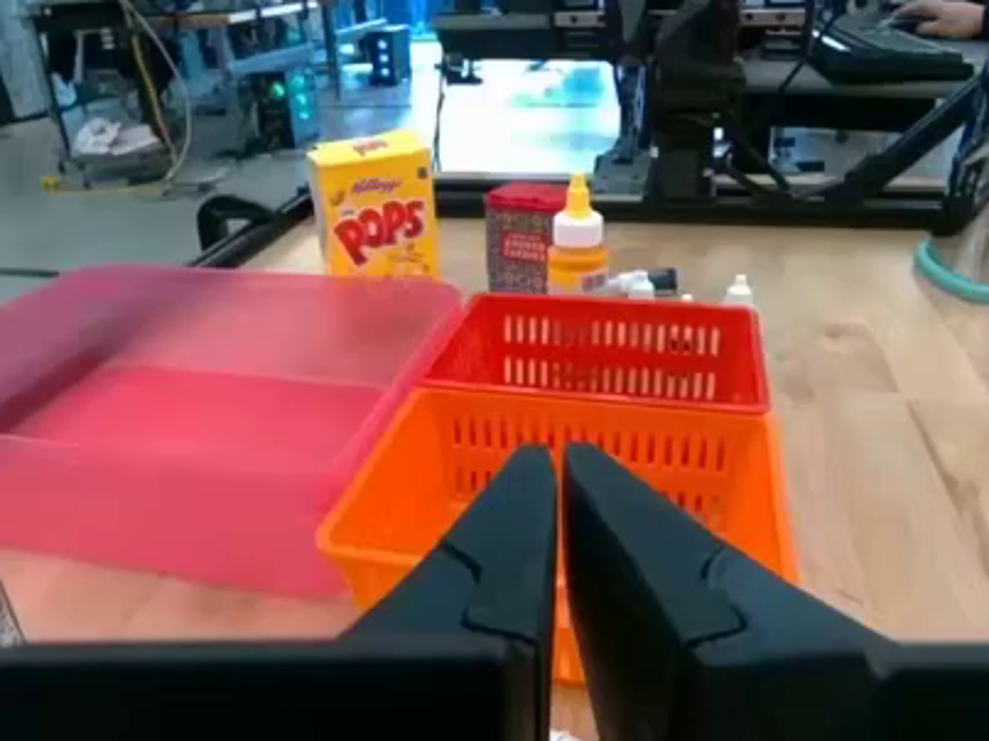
Operator: The orange basket at x=703, y=455 right of jaws? True or false?
Robot: True.
Operator: Is the pink tray at x=153, y=410 located left or right of the gripper in the camera view?
Robot: left
Operator: So if the arm pushes the gripper 10 cm forward, do the fingertips end up past the orange basket at x=703, y=455 or not? True or false?
Robot: False.
